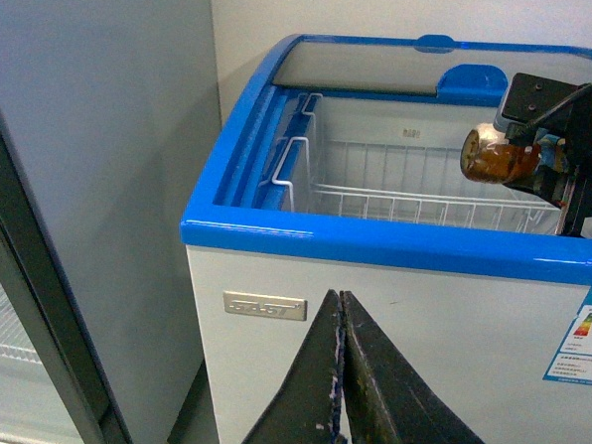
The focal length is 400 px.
Q: which is nearer, the drink at column 496, row 156 or the fridge at column 382, row 246
A: the fridge
Q: Roughly how far is point column 91, row 367 from the drink at column 496, row 156 in the actual scene?
A: 55.0 centimeters
Q: Give the 3D distance separating point column 110, row 416 and the fridge at column 382, row 246.
A: 53.6 centimeters
Q: Depth estimate for point column 91, row 367, please.
A: 53.5 centimeters
Q: How far off is point column 238, row 107 from whoever took this picture?
A: 42.9 centimeters
